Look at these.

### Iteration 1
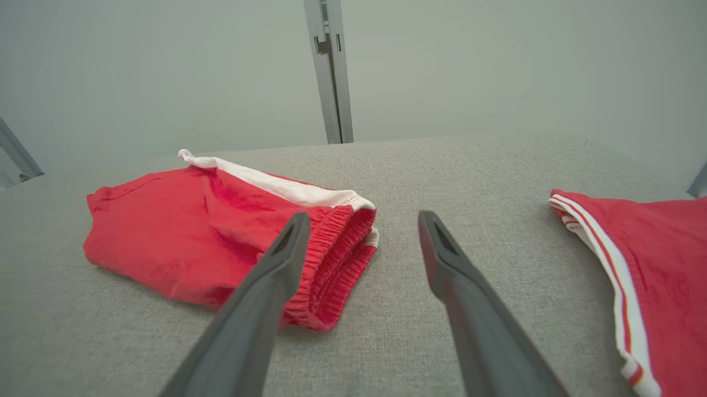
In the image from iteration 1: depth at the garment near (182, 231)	0.25 meters

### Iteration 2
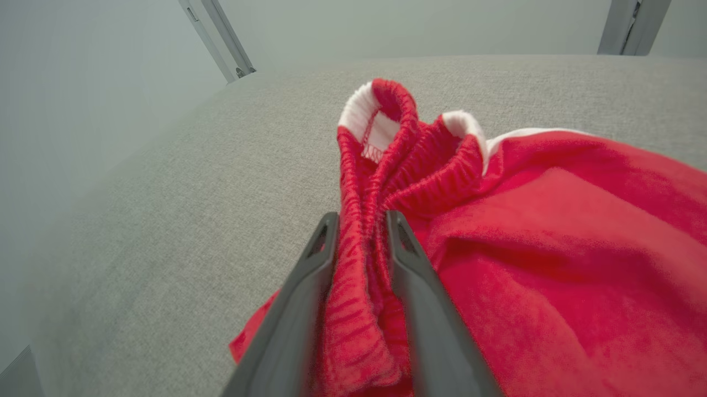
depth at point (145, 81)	0.69 meters
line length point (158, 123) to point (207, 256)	0.72 meters

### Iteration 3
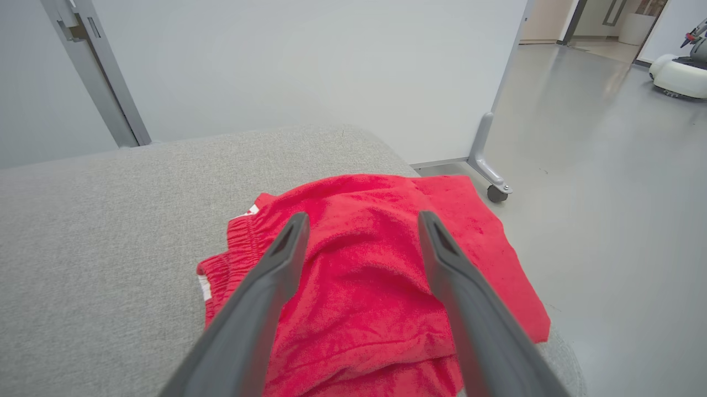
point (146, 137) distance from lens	0.63 meters
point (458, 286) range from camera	0.07 meters
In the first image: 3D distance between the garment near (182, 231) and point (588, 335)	0.32 meters

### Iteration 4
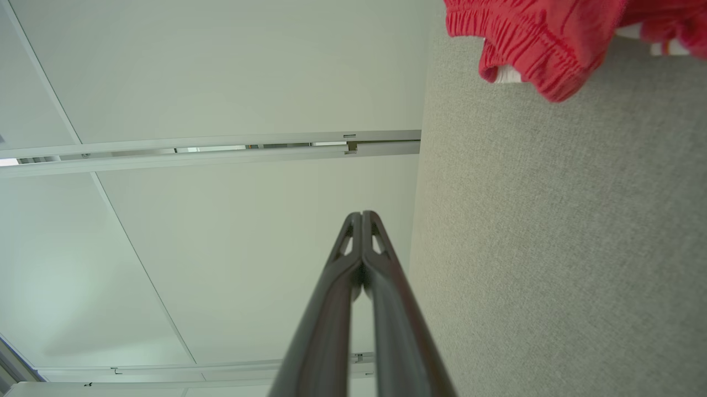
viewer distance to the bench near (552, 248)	0.18 meters
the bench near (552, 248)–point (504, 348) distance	0.11 meters
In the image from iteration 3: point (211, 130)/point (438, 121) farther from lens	point (438, 121)
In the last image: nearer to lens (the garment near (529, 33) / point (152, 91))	the garment near (529, 33)
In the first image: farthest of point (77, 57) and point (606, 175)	point (77, 57)
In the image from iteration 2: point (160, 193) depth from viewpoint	0.29 meters
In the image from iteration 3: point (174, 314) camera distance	0.19 meters
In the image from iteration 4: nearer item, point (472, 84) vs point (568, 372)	point (568, 372)
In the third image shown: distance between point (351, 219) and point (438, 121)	0.77 meters
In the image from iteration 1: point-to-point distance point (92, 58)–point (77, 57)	0.04 meters
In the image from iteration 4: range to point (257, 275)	0.99 meters
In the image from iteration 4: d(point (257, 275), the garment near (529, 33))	1.04 meters
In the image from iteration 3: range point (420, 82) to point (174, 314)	0.76 meters
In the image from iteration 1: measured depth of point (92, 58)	0.65 meters
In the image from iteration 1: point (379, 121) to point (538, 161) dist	0.43 meters
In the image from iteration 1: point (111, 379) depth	0.17 meters
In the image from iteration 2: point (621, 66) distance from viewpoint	0.24 meters
